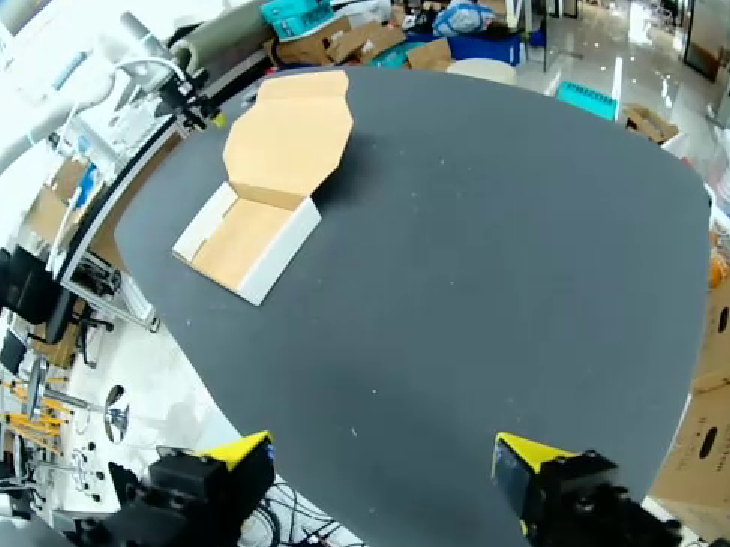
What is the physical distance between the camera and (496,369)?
256mm

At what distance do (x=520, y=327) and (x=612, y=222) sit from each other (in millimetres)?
191

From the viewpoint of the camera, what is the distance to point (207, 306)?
40.4cm

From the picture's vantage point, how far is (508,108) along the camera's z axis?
43.8 cm

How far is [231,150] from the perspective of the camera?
471 mm

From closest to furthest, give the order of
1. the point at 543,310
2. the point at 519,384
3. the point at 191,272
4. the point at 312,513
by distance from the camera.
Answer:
the point at 519,384, the point at 543,310, the point at 191,272, the point at 312,513

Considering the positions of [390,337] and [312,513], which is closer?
[390,337]

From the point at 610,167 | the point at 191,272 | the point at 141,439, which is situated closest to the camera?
the point at 610,167

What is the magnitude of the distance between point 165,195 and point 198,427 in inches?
41.13

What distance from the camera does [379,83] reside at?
0.587 meters

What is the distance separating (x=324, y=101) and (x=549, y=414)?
44.2cm

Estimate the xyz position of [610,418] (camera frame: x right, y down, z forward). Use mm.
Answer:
(224, 123, 197)

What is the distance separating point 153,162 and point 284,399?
1.582 meters

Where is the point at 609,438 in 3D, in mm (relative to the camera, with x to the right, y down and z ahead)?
(221, 140, 189)

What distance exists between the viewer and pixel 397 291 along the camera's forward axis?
32.5cm

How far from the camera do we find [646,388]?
0.196m

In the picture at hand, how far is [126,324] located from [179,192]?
5.579 ft

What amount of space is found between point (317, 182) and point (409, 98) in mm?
296

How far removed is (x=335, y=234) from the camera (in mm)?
390

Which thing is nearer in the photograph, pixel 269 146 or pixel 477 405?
pixel 477 405

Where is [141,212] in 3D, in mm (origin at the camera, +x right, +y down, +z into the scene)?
(-579, -181, 660)

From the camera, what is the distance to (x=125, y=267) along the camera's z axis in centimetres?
142.6
